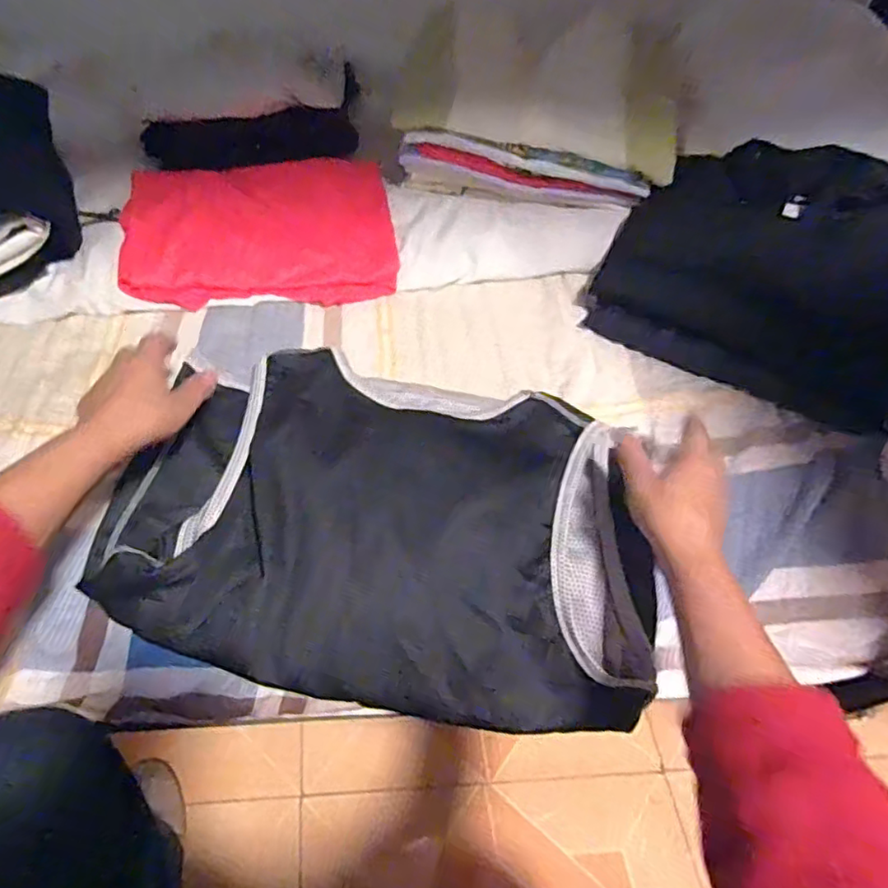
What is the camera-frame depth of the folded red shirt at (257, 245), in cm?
69.2
